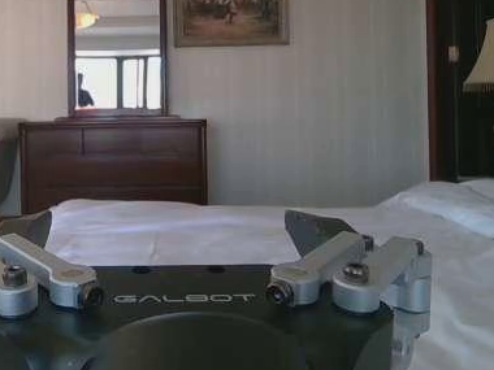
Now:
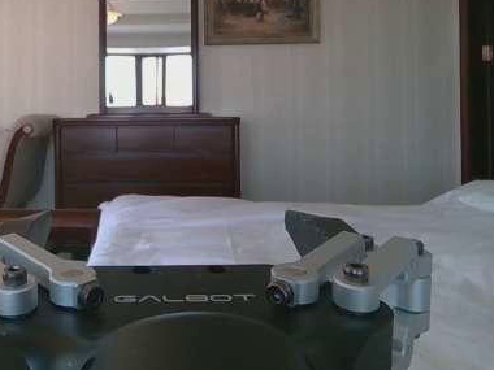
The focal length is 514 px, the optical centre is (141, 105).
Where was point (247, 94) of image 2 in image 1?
[217, 96]
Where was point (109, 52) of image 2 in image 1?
[78, 55]
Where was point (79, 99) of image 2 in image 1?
[49, 102]
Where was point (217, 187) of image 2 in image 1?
[186, 190]
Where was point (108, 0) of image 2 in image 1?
[77, 2]
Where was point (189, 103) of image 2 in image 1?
[157, 105]
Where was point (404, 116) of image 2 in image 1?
[374, 117]
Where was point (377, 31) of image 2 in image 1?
[346, 33]
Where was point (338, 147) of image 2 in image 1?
[308, 148]
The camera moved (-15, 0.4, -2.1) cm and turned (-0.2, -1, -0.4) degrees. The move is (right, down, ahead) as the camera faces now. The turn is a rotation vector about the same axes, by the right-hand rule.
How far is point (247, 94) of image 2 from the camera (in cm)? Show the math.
Match in image 1: (217, 96)
Lens distortion: small
Corrected for the turn = (217, 96) rotated by (0.2, 1, 0.4) degrees = (226, 95)
Parallax in x = 226 − 247 = -21 px
Pixels from centre = 226 − 141 = 85 px
Depth = (focal length × move right − pixels from centre × move ahead) ÷ parallax = (514 × (-15) − 85 × (-2.1)) ÷ (-21) = (-7710 − (-178.5)) ÷ (-21) = -7531.5 ÷ (-21) = 358.6 cm
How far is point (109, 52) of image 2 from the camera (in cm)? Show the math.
Match in image 1: (78, 55)
Lens distortion: small
Corrected for the turn = (78, 55) rotated by (0.2, 1, 0.4) degrees = (87, 53)
Parallax in x = 87 − 109 = -22 px
Pixels from centre = 87 − 141 = -54 px
Depth = (focal length × move right − pixels from centre × move ahead) ÷ parallax = (514 × (-15) − (-54) × (-2.1)) ÷ (-22) = (-7710 − 113.4) ÷ (-22) = -7823.4 ÷ (-22) = 355.6 cm
